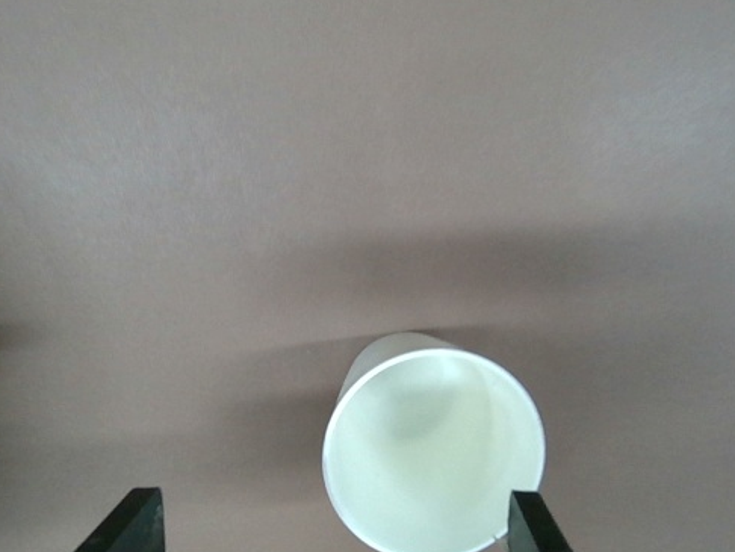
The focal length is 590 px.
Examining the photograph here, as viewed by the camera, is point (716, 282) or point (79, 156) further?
point (716, 282)

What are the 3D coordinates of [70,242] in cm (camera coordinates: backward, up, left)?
(-26.4, 1.5, 13.4)

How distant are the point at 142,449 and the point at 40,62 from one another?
0.588 ft

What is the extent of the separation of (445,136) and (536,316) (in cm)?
9.6

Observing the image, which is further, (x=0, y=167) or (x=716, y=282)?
(x=716, y=282)

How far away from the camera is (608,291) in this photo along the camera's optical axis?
0.926 ft

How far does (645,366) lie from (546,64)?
15.3cm

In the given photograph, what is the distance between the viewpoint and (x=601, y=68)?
0.272 m

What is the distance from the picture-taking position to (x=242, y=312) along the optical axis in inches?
10.71

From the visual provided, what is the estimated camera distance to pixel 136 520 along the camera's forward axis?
0.134 metres

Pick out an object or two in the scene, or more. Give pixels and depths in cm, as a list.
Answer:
- cup (436, 452): 26.6 cm

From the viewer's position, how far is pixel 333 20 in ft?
0.860

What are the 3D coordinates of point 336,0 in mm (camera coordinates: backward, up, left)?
(-261, 121, 14)

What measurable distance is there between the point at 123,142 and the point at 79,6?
59mm

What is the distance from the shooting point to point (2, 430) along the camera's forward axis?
27.0 centimetres

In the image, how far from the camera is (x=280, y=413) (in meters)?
0.278

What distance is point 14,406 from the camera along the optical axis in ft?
0.884
